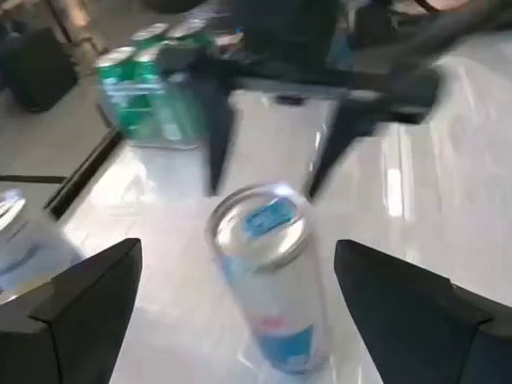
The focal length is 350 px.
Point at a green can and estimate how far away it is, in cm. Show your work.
Pixel: (149, 36)
Endpoints: (133, 44), (167, 28)
Size in pixels = √((167 - 133)² + (44 - 28)²) = 38 px
Real size ≈ 5.3 cm
Depth = focal length × real size / size in pixels = 350 × 5.3 / 38 = 48.8 cm
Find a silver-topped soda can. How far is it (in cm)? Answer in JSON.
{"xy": [19, 251], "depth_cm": 25.7}
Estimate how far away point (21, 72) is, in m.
3.102
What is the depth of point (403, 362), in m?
0.076
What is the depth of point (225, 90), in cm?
23.7
